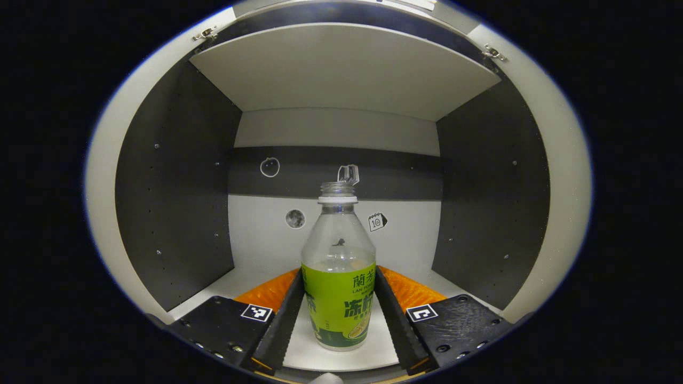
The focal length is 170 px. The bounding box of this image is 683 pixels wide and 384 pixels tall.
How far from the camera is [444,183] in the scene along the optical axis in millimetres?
341

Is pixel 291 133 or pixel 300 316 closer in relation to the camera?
pixel 300 316

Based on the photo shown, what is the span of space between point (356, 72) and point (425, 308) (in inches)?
13.13

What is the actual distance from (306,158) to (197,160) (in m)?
0.21

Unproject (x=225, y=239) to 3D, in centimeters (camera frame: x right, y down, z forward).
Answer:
(-24.7, 11.2, 29.5)

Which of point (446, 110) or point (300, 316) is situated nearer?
point (300, 316)

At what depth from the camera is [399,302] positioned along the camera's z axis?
82 mm

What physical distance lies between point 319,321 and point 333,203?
125 millimetres

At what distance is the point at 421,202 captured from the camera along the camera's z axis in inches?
13.72

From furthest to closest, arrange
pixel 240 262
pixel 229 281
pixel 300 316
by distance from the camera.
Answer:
pixel 240 262 > pixel 229 281 > pixel 300 316

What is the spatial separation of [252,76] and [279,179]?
0.779 ft

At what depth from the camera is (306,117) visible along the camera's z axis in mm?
330

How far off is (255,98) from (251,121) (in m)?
0.07

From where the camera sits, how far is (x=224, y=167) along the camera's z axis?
29.3 cm

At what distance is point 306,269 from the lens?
11.5 centimetres

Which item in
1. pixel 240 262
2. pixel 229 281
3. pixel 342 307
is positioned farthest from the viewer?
pixel 240 262

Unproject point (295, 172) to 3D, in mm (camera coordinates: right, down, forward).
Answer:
(-89, -49, 324)

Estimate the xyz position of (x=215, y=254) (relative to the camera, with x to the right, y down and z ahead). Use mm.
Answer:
(-247, 137, 251)

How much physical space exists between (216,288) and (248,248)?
13.1cm

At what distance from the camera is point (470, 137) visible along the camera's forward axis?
0.24m

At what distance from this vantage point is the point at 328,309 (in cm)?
10.6

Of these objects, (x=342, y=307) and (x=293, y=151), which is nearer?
(x=342, y=307)

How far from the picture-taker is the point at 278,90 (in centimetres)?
26.0
